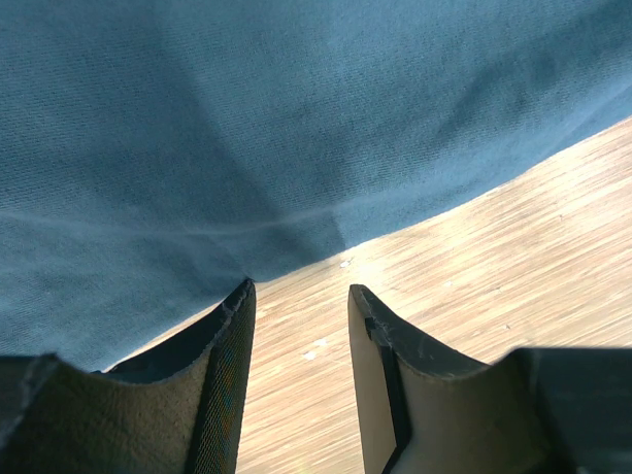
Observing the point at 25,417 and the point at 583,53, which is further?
the point at 583,53

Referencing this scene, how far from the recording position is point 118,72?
0.301ft

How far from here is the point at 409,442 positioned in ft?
0.210

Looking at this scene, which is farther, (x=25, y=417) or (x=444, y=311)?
(x=444, y=311)

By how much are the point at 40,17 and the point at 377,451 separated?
4.53 inches

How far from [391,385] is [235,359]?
4.3 cm

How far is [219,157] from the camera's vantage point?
0.110 m

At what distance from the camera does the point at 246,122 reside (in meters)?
0.108

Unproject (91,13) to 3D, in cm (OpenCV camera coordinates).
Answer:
(-4.7, -4.7, 8.4)

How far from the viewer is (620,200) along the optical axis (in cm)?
19.0

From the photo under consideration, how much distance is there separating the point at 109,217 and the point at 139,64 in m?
0.041

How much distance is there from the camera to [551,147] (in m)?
0.139

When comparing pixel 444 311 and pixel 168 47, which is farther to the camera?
pixel 444 311

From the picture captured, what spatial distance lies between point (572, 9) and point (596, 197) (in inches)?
3.90

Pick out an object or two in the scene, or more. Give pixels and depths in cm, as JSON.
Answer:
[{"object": "slate blue-grey t-shirt", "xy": [292, 114], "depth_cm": 11.1}]

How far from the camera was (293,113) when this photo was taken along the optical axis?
0.111 m

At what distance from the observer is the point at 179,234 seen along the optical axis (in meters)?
0.123

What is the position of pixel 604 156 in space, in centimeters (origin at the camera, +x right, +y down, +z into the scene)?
(11.9, -3.3, 16.6)
